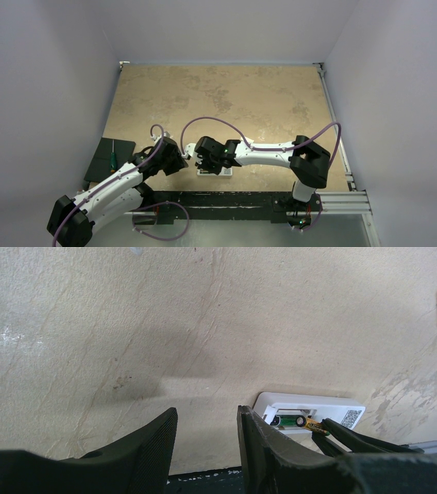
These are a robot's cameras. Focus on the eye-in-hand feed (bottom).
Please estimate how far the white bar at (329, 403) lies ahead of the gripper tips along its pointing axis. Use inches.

1.7

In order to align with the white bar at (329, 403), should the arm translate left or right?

right

